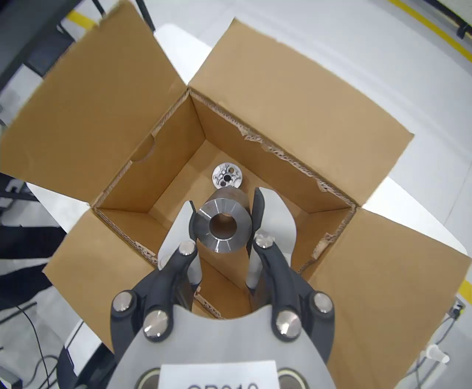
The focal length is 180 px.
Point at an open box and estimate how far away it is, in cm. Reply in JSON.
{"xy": [280, 109], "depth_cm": 24.4}
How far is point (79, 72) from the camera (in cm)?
16.8
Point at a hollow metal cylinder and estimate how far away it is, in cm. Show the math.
Pixel: (223, 226)
Endpoints: (206, 201), (247, 240)
Span in the image = sqrt((247 - 206)^2 + (240 - 201)^2) = 57 px
True span: about 3.6 cm
Depth = focal length * true span / span in the image = 180 * 3.6 / 57 = 11.4 cm
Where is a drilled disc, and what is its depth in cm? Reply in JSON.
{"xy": [227, 178], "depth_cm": 35.6}
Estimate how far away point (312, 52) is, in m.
1.207
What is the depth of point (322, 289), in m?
0.213
